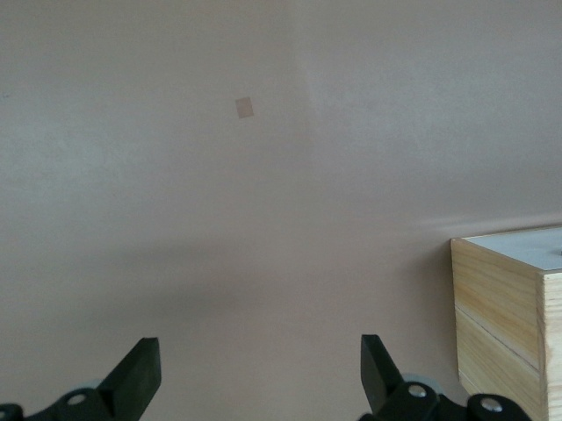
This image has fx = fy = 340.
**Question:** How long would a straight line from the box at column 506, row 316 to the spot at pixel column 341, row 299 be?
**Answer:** Just about 23 centimeters.

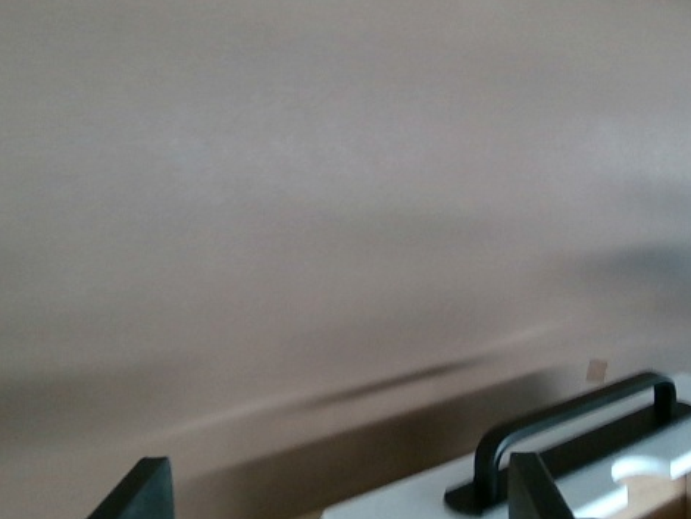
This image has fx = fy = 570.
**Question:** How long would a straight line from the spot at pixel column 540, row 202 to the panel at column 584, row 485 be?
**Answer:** Just about 28 centimeters.

